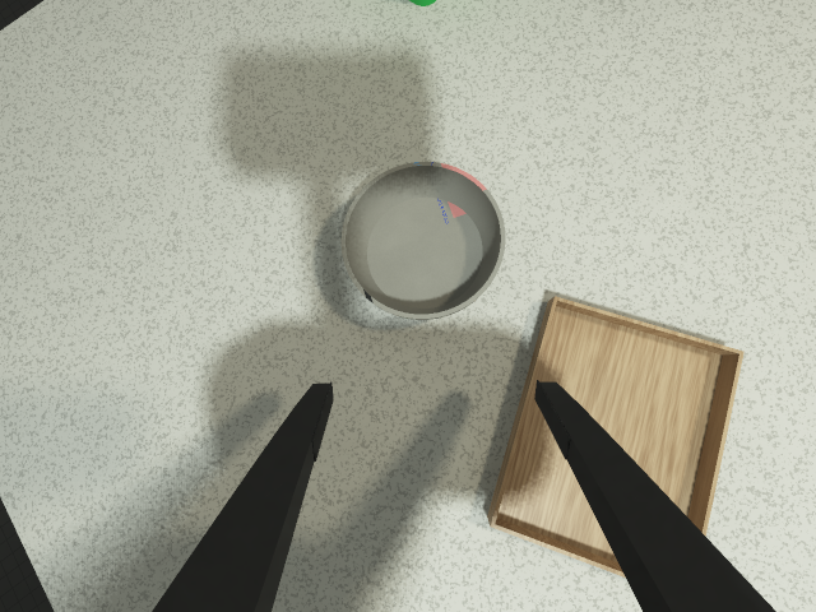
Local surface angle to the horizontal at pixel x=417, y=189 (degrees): 64
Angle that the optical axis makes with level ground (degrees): 79
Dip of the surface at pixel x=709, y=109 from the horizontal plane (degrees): 0
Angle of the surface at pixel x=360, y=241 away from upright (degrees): 24
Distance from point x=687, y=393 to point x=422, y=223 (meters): 0.150
